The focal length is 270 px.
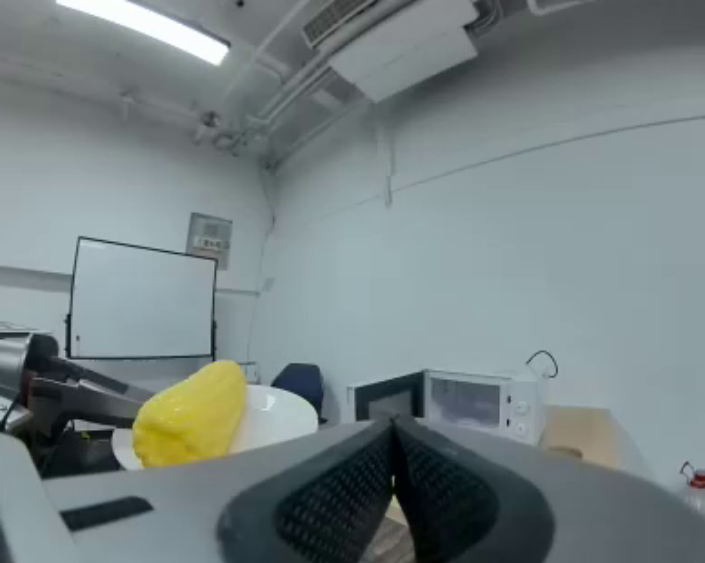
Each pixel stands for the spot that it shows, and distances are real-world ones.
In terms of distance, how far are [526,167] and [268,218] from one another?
2479 millimetres

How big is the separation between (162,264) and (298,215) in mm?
1225

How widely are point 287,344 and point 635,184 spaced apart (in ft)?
8.78

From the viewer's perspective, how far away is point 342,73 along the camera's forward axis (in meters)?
1.50

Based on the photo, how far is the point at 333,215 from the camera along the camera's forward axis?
86.18 inches

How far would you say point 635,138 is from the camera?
0.77 metres

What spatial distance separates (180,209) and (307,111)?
1.45m

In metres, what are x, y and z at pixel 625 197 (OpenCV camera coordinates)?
(1.183, -0.380, 0.818)

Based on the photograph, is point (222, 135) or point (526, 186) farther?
point (222, 135)

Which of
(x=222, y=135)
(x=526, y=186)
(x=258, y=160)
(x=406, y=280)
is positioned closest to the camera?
(x=526, y=186)

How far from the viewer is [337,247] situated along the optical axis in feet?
6.93

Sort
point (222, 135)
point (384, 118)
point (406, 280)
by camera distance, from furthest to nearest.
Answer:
point (222, 135) → point (384, 118) → point (406, 280)

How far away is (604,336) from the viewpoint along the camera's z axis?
2.840 ft

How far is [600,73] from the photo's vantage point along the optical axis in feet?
2.82

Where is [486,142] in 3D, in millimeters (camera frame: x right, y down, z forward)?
(736, -800, 1335)

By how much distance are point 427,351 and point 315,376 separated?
87.5 cm

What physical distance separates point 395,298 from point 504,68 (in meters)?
1.62

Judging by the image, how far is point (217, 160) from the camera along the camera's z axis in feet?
8.38

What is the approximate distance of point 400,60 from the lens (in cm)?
136.4

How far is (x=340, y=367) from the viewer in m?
1.98

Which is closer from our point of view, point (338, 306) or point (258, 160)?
point (338, 306)

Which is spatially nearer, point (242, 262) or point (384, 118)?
point (384, 118)

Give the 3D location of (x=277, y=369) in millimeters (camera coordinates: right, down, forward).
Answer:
(-734, 838, 2583)
